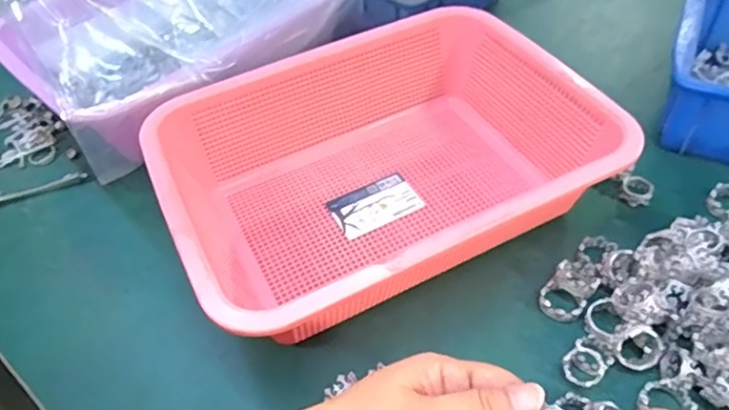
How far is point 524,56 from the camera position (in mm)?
441

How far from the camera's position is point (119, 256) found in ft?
1.406

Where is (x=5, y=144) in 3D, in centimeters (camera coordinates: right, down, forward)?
(-33.3, -5.6, 51.7)

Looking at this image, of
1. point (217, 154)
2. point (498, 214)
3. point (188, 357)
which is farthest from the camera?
point (217, 154)

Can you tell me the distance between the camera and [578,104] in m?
0.409

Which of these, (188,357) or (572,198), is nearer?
(188,357)

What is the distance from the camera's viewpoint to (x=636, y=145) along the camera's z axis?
36.1cm

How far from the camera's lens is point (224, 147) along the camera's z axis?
45.1 cm

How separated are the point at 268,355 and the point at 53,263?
7.78 inches

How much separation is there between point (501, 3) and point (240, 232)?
15.96 inches

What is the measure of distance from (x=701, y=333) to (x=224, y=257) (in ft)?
0.971

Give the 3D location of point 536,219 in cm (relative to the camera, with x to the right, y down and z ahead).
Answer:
(12.6, 1.1, 41.1)

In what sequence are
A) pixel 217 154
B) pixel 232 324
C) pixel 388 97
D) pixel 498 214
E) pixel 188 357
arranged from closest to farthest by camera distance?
pixel 232 324 → pixel 498 214 → pixel 188 357 → pixel 217 154 → pixel 388 97

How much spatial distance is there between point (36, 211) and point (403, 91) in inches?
13.02

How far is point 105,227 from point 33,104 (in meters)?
0.199

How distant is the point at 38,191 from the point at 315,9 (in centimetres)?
29.0

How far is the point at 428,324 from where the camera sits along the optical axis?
14.90 inches

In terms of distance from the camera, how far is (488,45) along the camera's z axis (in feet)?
1.548

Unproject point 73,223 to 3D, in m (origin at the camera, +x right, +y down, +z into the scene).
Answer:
(-0.238, 0.015, 0.457)

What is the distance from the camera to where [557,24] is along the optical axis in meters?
0.613

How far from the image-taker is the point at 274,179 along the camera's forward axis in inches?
18.63

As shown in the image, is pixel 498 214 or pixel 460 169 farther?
pixel 460 169

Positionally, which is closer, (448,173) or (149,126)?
(149,126)
